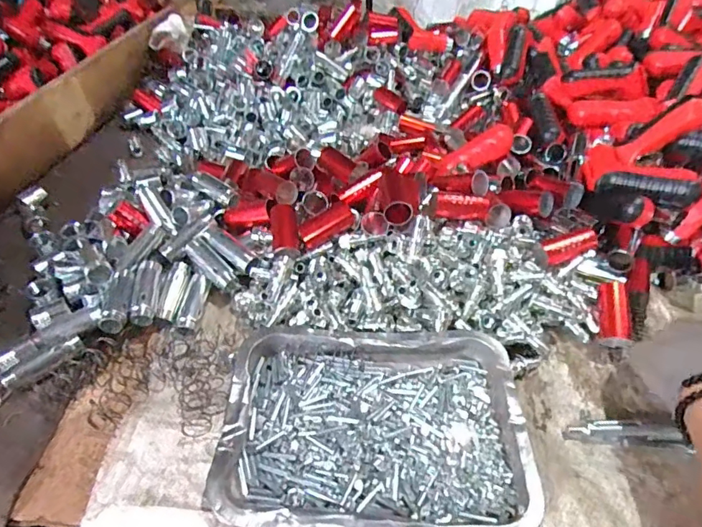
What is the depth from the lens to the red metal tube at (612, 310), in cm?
49.3
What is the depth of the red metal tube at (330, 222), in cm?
52.9
